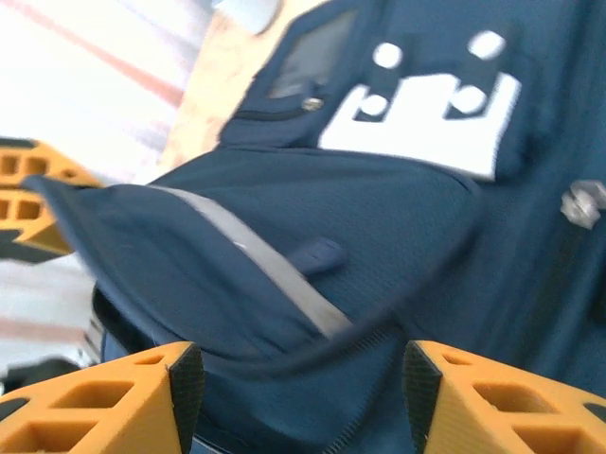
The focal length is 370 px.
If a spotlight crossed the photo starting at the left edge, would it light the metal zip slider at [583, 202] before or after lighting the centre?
after
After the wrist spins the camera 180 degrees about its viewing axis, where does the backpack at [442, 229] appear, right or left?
left
